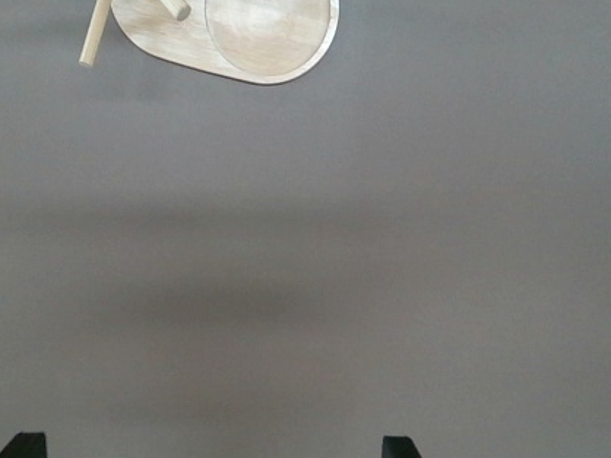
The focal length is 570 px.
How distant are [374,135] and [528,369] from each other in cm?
32.8

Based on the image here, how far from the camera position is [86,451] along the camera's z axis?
626 mm

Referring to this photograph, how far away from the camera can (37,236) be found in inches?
22.17

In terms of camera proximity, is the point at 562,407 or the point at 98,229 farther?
the point at 562,407

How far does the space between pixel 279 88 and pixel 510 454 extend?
50.9 centimetres

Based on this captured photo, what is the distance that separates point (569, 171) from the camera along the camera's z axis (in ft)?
2.05

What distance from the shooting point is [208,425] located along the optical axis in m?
0.64

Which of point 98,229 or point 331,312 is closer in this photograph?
point 98,229

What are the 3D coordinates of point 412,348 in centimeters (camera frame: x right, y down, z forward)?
(11.9, 13.5, 64.9)

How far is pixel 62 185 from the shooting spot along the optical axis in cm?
55.5

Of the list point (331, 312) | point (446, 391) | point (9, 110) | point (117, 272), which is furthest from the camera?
point (446, 391)

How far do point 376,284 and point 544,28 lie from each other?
1.012 feet

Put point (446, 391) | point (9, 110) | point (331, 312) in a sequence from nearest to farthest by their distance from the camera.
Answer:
point (9, 110)
point (331, 312)
point (446, 391)

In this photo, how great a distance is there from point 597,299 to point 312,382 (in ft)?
1.09

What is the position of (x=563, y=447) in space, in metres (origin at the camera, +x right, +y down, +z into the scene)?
(0.308, 0.262, 0.705)

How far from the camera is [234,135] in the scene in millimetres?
568

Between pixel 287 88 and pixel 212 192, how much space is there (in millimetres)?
128

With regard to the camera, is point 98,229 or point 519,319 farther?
point 519,319

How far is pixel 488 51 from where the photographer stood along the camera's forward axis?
584 mm

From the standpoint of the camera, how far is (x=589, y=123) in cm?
61.6

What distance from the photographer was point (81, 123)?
1.785 feet

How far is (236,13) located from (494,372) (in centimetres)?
48.4

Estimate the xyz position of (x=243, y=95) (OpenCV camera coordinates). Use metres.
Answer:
(-0.062, -0.132, 0.560)
